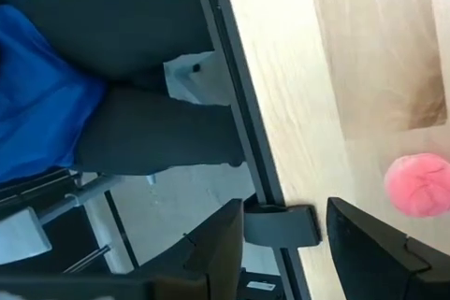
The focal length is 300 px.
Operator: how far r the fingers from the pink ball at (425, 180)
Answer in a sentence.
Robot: The distance from the fingertips to the pink ball at (425, 180) is 6.2 cm.
